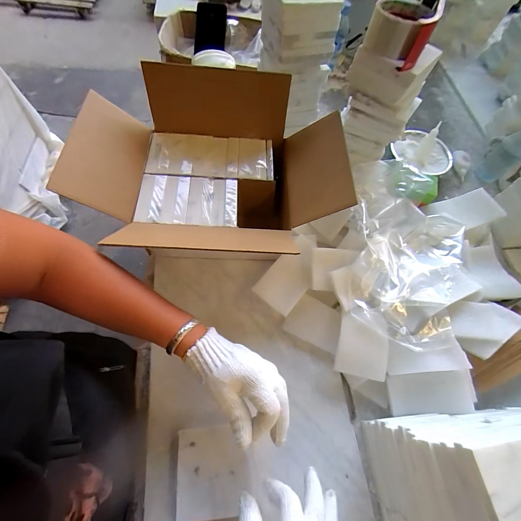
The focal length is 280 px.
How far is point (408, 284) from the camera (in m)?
0.47
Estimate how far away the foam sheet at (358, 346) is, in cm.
43.7
